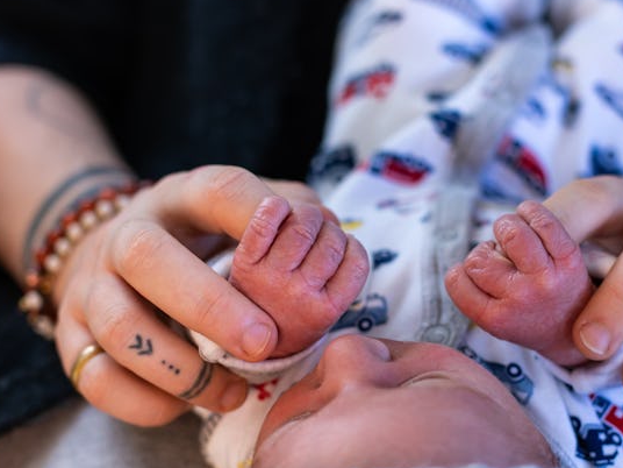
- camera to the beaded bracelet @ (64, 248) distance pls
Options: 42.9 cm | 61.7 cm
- 42.9 cm
